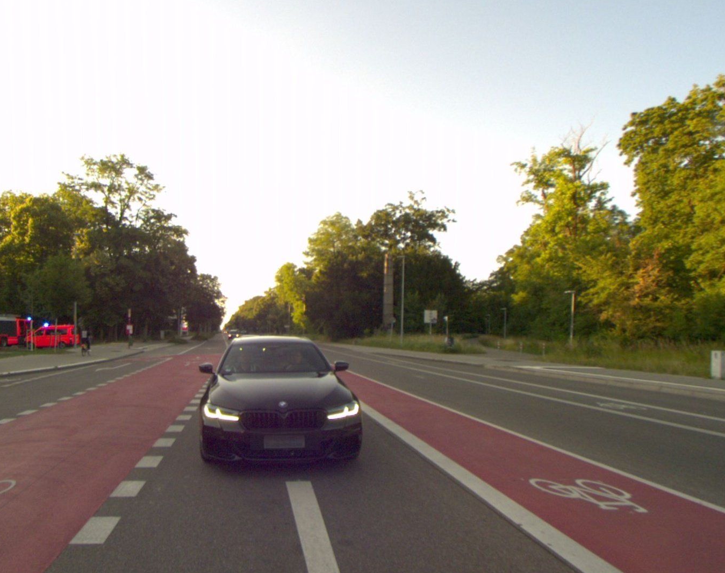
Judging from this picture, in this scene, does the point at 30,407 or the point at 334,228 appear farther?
the point at 334,228

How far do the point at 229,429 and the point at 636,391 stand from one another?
15.2 metres

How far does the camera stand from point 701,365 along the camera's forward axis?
2183cm

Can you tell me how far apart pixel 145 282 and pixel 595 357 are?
44.3 m

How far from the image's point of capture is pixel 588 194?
5292cm

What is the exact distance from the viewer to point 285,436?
4.80m

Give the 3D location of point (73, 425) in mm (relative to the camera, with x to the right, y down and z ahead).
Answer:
(-5193, 2467, 7677)

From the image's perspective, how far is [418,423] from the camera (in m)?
9.06

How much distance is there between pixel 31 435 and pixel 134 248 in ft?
153

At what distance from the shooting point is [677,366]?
874 inches

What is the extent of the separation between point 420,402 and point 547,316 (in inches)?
1706

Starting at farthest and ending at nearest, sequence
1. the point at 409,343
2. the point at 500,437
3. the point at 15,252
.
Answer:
the point at 15,252
the point at 409,343
the point at 500,437

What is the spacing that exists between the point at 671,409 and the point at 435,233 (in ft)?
191

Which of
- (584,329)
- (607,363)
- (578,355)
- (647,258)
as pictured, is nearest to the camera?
(607,363)

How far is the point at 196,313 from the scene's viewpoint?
241ft

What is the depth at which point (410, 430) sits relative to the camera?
8.36 m

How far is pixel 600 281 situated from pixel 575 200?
2042 cm

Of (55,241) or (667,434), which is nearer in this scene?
(667,434)

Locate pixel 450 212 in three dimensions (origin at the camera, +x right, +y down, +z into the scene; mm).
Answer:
(11774, -10660, 79648)

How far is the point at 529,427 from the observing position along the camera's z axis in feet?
31.0

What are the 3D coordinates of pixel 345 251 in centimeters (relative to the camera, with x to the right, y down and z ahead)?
(-347, -517, 7636)

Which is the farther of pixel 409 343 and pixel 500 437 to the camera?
pixel 409 343

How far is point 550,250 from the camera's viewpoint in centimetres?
5247
